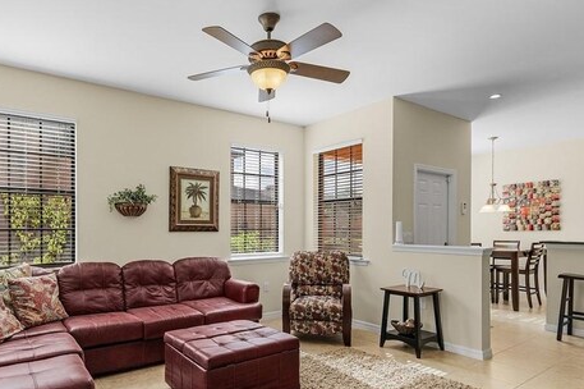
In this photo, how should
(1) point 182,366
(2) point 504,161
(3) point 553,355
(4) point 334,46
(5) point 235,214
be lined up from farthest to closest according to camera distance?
(2) point 504,161 > (5) point 235,214 > (3) point 553,355 > (4) point 334,46 > (1) point 182,366

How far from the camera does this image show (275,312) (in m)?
5.37

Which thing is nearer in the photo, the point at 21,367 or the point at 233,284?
the point at 21,367

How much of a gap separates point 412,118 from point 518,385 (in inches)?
123

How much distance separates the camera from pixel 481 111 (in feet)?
18.1

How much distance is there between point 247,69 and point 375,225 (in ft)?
9.45

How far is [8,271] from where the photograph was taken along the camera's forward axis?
3.22 m

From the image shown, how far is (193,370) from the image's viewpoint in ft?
8.31

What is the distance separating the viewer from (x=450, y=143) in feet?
18.4

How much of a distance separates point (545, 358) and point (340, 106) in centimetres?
353

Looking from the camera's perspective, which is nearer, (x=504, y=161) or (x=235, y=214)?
(x=235, y=214)

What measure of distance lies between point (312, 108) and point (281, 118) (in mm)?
604

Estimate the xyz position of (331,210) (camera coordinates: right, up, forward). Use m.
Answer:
(0.55, -0.24, 5.65)

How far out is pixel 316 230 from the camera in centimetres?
580

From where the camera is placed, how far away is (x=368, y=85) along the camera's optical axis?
4.41 meters

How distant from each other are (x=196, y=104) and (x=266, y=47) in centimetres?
250

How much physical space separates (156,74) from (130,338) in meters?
2.57

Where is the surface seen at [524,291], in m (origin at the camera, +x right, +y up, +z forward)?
(4.20, -1.78, 7.36)

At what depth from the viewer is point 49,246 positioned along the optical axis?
378 cm

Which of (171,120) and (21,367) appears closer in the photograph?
(21,367)

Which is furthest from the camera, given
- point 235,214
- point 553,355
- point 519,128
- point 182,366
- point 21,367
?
point 519,128

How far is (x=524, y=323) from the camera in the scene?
5366 mm

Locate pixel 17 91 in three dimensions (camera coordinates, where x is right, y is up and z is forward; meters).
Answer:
(-2.68, 1.00, 3.65)
